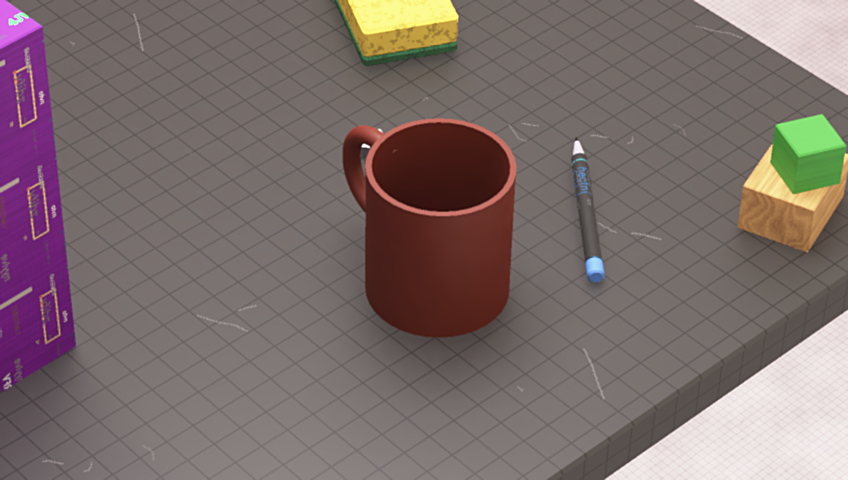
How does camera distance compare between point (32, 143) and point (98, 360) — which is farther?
point (98, 360)

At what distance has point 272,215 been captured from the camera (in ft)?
4.42

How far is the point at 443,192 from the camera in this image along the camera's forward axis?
1311mm

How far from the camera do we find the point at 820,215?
1.33m

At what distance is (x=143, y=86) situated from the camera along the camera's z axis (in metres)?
1.43

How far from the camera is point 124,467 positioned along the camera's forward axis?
1.21 meters

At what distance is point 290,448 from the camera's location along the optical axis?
1221 mm

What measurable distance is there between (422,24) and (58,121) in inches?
8.49

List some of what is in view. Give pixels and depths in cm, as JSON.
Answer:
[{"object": "pen", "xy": [587, 214], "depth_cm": 134.0}, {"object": "mug", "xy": [429, 249], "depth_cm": 124.0}]

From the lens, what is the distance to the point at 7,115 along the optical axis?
1147 millimetres

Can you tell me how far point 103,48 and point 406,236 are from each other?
0.30 meters

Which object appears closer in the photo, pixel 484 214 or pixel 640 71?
pixel 484 214

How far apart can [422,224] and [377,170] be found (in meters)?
0.06

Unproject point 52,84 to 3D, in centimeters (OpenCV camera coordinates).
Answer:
(-21.3, -8.9, 143.0)

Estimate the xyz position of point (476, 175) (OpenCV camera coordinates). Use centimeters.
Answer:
(2.7, -3.4, 129.5)

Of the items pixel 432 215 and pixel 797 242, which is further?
pixel 797 242

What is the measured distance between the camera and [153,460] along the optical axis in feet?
3.98

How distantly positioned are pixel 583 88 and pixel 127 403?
352 mm
